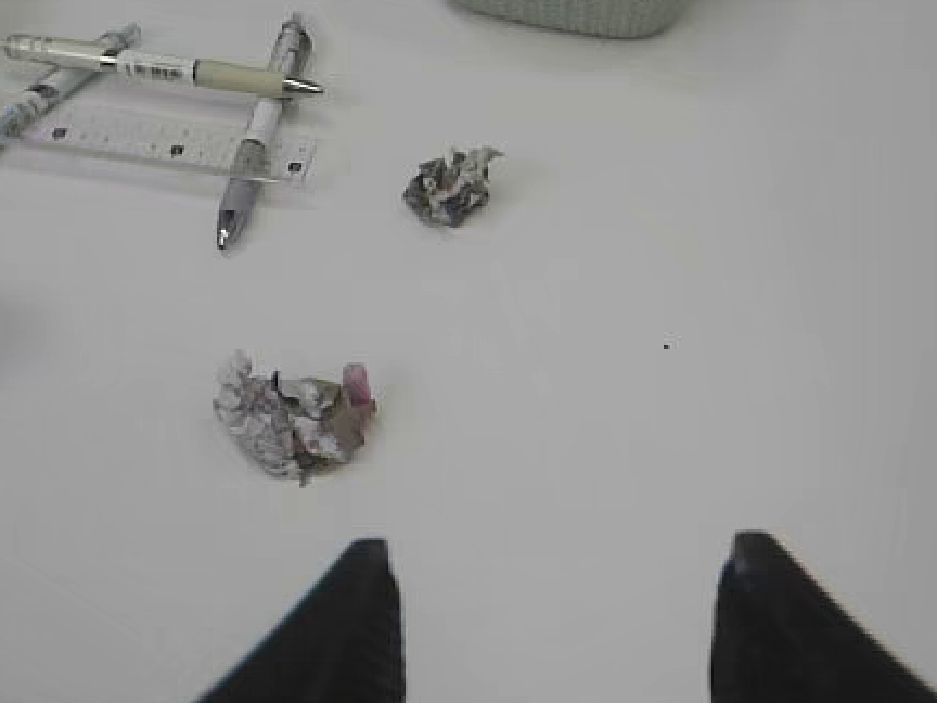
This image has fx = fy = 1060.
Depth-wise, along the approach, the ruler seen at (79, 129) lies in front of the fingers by 34.9 centimetres.
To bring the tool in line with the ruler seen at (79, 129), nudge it left.
